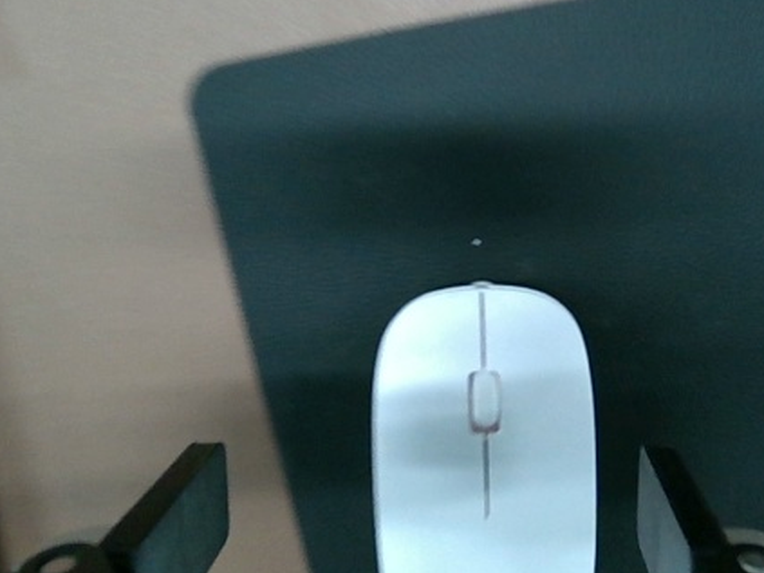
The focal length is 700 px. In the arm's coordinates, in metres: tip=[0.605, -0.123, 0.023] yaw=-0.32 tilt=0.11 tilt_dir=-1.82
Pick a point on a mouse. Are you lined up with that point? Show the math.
Mouse: pixel (483, 387)
Going straight down, the gripper lands at: (438, 426)
Offset right in the image ≈ 0.012 m
Offset up in the image ≈ 0.009 m
Image right, in the arm's axes = (cos(yaw), sin(yaw)) = (cos(-0.32), sin(-0.32)) = (0.949, -0.315)
Image up, in the arm's axes = (-sin(yaw), cos(yaw)) = (0.315, 0.949)
Move = offset right × image right + offset up × image up = 0.012 × (0.949, -0.315) + 0.009 × (0.315, 0.949) = (0.014, 0.005) m
New position = tip + move = (0.605, -0.123) + (0.014, 0.005) = (0.619, -0.118) m
Distance to move = √(0.014² + 0.005²) = 0.015 m
Lined up (within 0.02 m)? 0.015 < 0.02, so yes
